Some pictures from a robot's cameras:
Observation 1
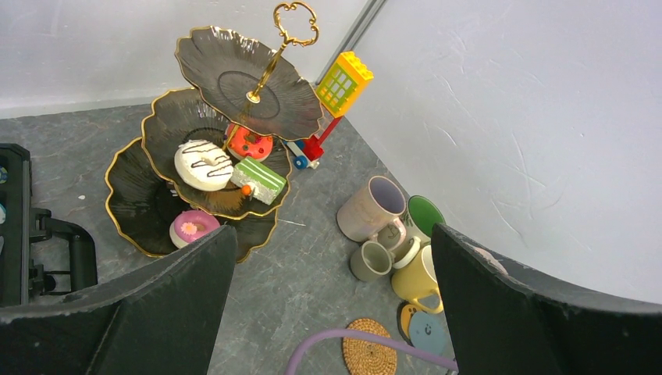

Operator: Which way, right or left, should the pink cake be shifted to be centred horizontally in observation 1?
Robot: Right.
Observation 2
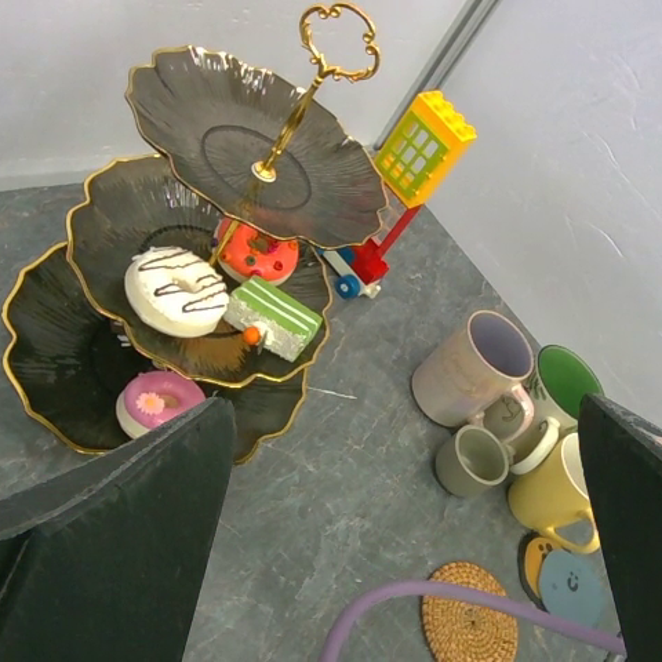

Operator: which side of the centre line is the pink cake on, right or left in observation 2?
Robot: Left.
